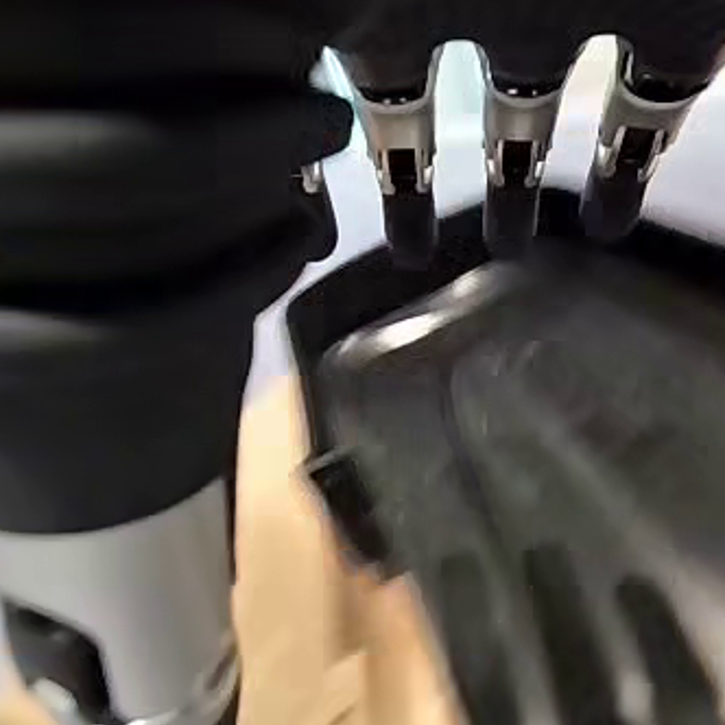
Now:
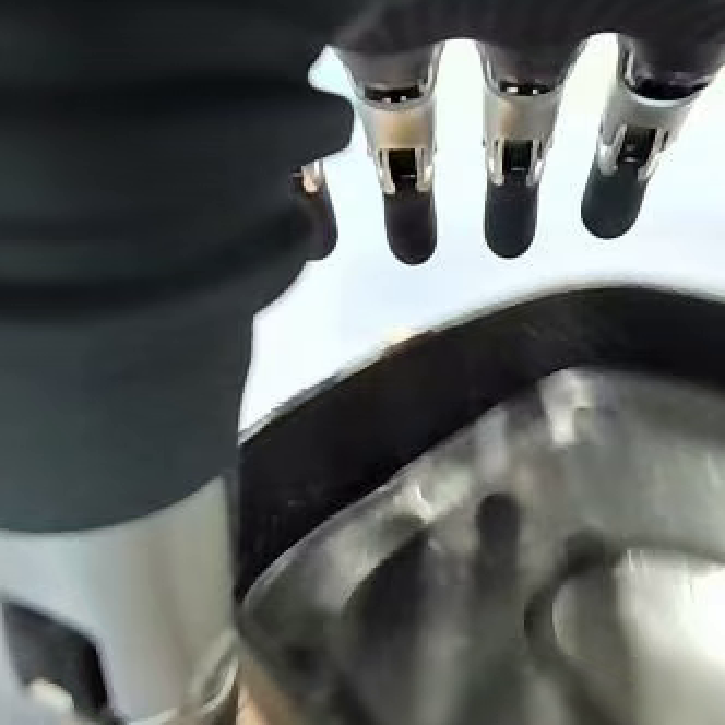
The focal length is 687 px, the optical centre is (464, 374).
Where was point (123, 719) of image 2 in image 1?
on the gripper
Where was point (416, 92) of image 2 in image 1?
on the gripper
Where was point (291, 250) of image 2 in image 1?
on the gripper
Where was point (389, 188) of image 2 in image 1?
on the gripper
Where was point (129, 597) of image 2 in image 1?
on the gripper
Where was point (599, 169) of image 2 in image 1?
on the gripper
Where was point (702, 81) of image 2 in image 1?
on the gripper
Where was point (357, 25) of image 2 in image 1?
on the gripper
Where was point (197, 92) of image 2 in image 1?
on the gripper
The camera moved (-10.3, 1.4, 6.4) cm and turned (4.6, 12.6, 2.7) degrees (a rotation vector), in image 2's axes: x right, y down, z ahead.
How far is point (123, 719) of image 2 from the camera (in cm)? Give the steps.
Same point in image 1: it moves with the camera, so can't triangulate
Depth ≈ 7.8 cm
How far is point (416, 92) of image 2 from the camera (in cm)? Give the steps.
Same point in image 1: it moves with the camera, so can't triangulate
Depth ≈ 13.5 cm
